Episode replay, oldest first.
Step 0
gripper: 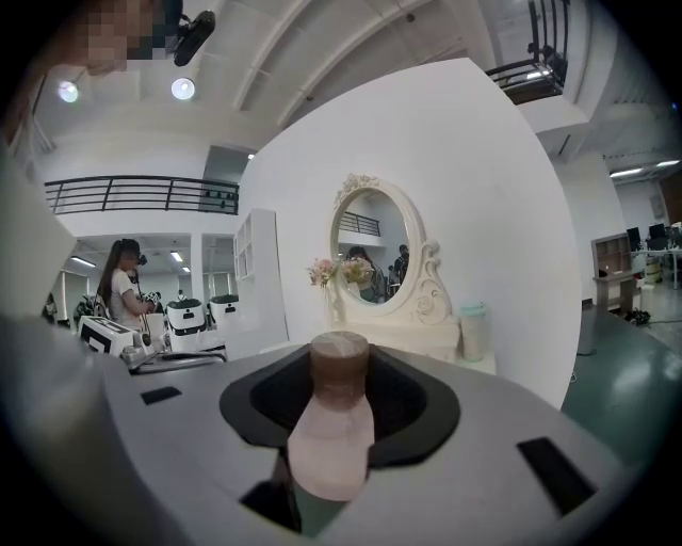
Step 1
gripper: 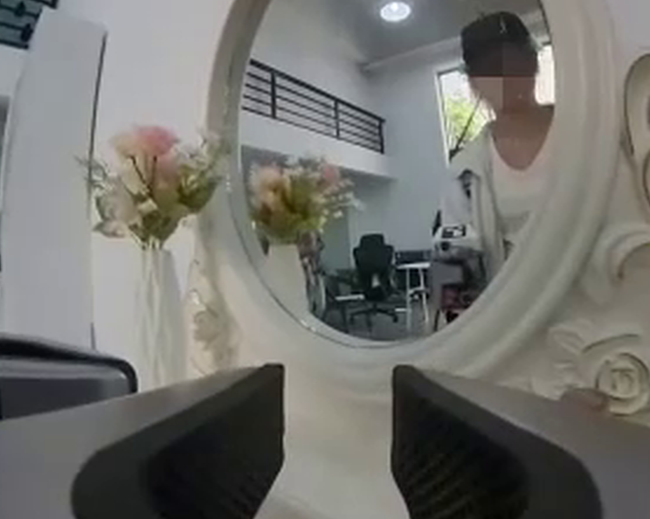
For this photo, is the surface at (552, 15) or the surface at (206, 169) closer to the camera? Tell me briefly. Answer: The surface at (552, 15) is closer to the camera.
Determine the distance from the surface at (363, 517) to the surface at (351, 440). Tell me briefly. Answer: The distance is about 0.08 meters.
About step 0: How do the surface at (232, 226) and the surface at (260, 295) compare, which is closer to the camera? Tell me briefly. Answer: The surface at (260, 295), by the look of it.
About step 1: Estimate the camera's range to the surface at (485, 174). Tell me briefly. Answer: 0.30 meters or so.
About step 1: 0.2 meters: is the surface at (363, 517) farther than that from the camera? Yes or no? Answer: Yes.
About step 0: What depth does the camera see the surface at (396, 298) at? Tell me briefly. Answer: The surface at (396, 298) sits about 0.65 meters away.
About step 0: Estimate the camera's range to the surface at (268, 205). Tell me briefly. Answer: Depth: 1.77 meters.
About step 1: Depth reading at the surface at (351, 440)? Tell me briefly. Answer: About 0.37 meters.
